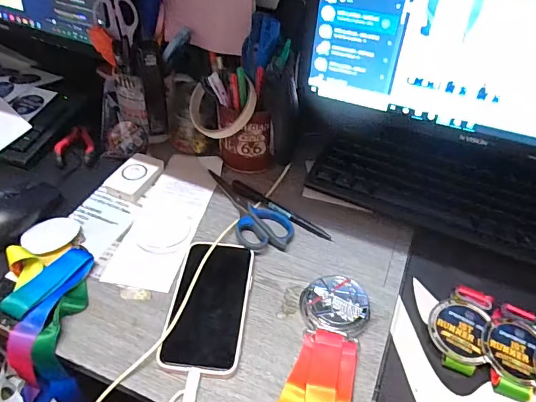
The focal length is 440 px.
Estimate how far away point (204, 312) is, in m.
0.43
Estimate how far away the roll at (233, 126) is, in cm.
54.4
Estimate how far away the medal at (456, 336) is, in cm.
42.5
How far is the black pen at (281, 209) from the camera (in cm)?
54.0
